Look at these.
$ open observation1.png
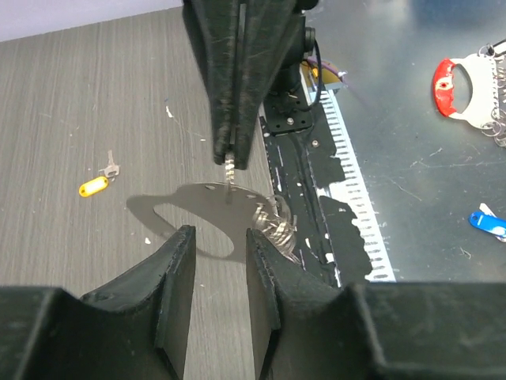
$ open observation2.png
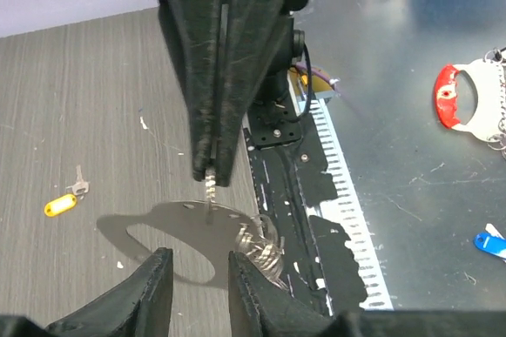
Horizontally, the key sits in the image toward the left.
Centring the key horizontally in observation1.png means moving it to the right.
